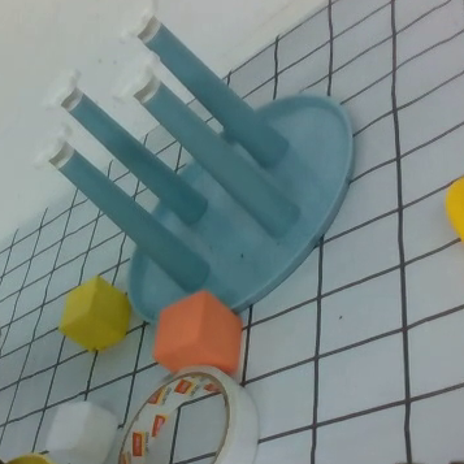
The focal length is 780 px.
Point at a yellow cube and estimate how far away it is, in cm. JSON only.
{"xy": [96, 311], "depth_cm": 47.4}
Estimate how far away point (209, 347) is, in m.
0.393
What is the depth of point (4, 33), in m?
0.592
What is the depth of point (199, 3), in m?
0.561
